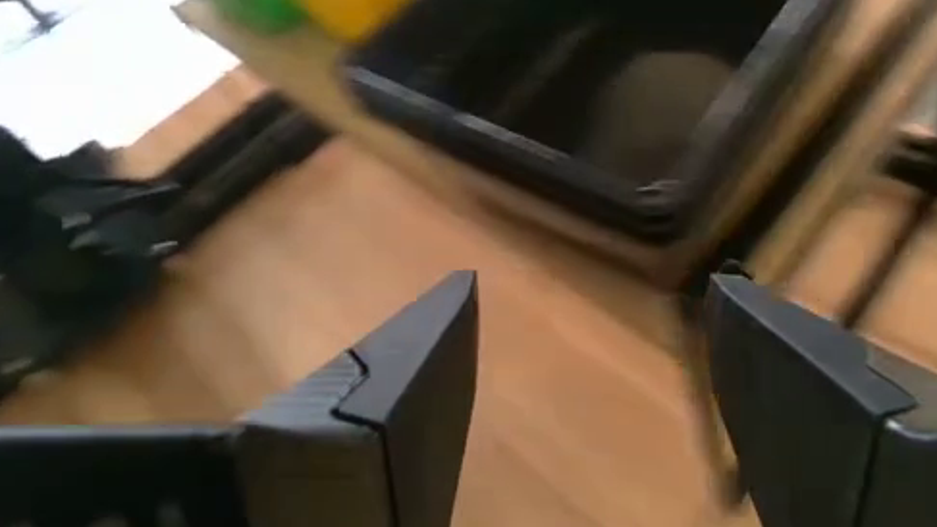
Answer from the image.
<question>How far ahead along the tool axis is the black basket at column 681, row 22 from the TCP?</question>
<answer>15.8 cm along the approach axis.</answer>
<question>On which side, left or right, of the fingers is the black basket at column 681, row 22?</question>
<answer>Pretty sure it's right.</answer>
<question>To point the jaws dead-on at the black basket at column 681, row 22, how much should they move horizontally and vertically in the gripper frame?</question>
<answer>You'd move 4.6 cm to the right and 2.9 cm up.</answer>
